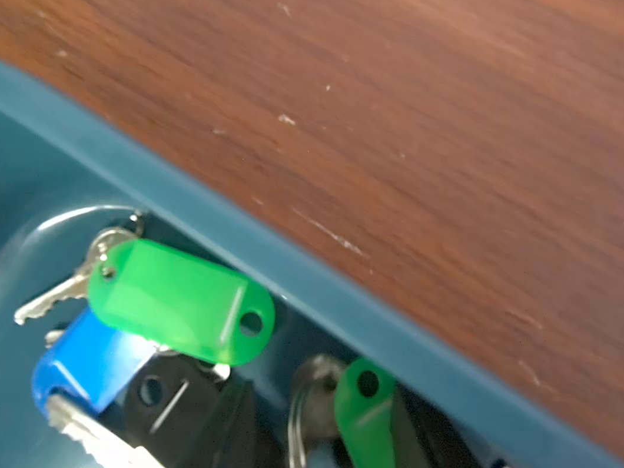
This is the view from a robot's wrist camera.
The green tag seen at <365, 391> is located 0.015 m from the end effector's fingertips.
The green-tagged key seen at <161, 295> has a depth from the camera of 0.108 m.
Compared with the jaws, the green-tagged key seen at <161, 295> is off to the left.
